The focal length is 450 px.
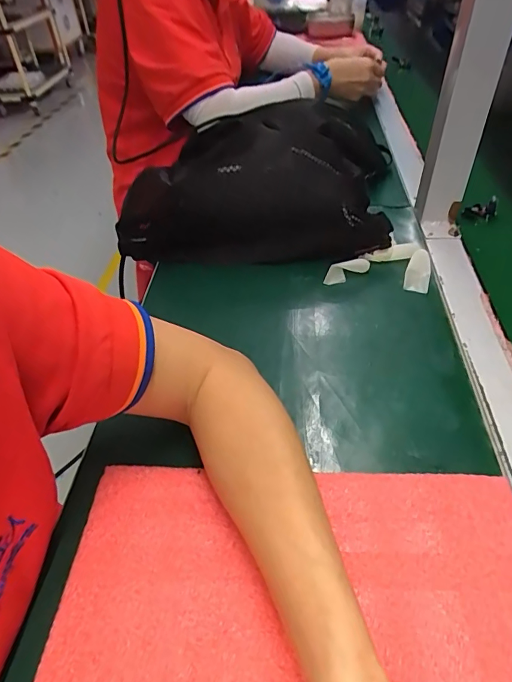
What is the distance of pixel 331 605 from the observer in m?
0.20

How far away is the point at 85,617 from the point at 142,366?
141 mm

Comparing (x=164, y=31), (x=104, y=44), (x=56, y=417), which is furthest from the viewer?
(x=104, y=44)

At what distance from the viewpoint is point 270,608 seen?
24.8cm

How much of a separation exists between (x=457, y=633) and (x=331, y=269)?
0.33 meters

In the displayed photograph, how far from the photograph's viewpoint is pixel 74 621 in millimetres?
246

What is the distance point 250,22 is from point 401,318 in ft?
3.33

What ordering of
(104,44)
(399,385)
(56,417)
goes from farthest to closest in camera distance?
(104,44) > (399,385) > (56,417)

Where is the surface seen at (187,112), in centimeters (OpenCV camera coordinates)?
(-11.6, -38.8, 76.3)

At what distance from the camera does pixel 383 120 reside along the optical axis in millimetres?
840

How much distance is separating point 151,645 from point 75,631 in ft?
0.14

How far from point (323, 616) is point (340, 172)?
44.6 centimetres

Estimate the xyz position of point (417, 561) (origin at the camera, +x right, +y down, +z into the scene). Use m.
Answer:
(0.093, 0.127, 0.260)

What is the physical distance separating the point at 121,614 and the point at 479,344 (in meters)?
0.34

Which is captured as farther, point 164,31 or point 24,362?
point 164,31

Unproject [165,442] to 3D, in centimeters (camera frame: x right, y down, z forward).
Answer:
(-6.5, 7.3, 32.4)

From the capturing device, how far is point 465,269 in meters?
0.48

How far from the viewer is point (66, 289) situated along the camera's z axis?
25.1 centimetres

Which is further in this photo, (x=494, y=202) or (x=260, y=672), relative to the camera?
(x=494, y=202)

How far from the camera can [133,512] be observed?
29.0cm

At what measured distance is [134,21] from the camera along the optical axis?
0.71 metres

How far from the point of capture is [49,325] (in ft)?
0.76

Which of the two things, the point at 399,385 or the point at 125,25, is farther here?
the point at 125,25
